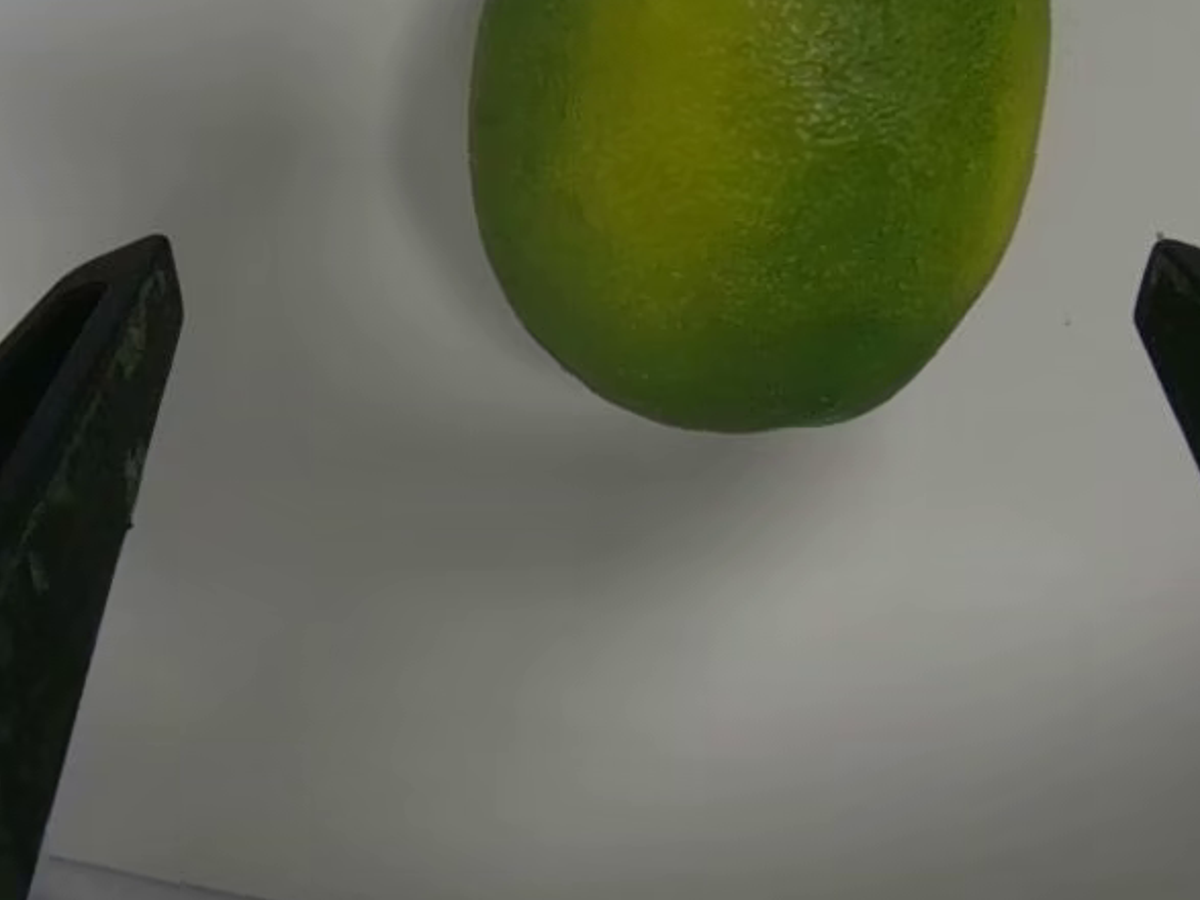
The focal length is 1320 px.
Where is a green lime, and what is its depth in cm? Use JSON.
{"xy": [761, 54], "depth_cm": 12.9}
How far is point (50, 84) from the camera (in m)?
0.21
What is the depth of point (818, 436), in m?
0.22
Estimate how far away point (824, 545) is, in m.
0.24
